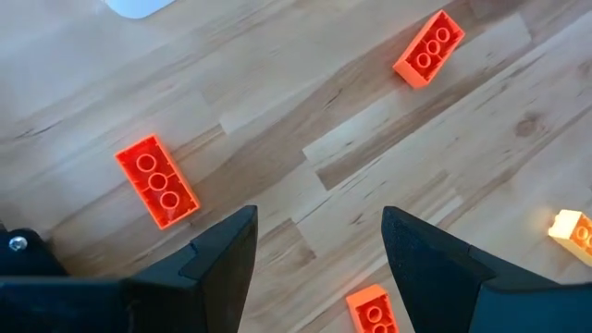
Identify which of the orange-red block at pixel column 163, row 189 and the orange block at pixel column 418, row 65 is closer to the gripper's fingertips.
The orange-red block
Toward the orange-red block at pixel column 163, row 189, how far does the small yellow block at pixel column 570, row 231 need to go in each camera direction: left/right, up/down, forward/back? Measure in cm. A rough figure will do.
Left: 37cm, up: 5cm, back: 8cm
